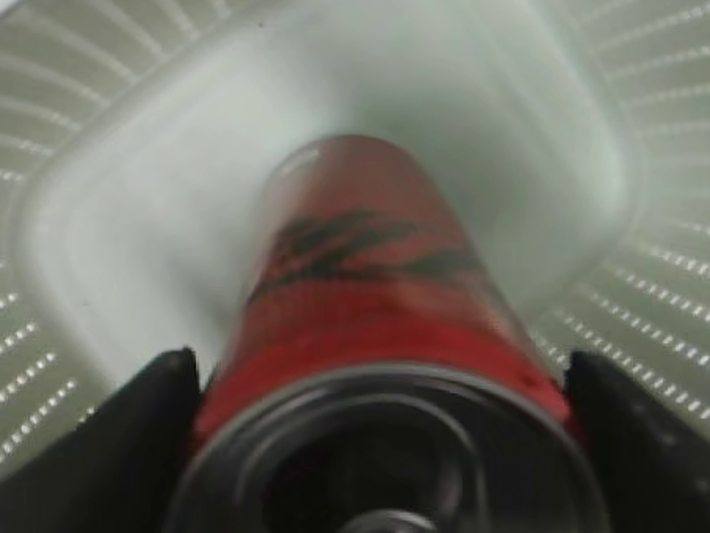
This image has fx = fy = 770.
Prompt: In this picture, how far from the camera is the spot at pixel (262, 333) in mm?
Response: 107

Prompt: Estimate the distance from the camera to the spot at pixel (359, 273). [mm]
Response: 111

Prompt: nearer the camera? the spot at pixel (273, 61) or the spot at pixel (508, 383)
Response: spot at pixel (508, 383)

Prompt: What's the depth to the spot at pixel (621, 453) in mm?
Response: 98

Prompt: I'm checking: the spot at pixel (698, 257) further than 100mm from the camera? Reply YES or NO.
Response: YES

